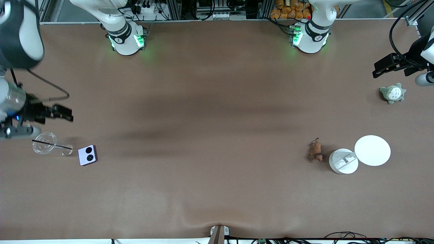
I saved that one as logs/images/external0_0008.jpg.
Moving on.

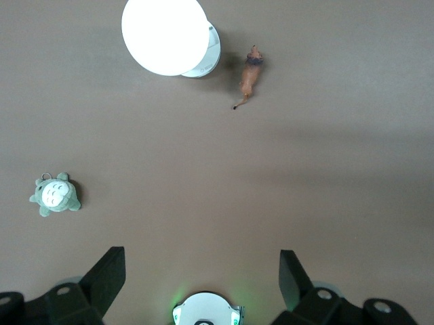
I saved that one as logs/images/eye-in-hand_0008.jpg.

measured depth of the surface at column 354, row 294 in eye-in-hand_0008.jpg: 28 inches.
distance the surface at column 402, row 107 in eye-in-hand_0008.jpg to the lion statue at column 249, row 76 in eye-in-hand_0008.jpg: 14 inches.
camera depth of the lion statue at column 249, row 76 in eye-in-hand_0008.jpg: 20 inches.
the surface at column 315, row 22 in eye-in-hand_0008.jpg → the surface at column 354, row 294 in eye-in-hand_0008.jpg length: 27 inches.
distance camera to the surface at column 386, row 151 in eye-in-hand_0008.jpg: 24 inches.
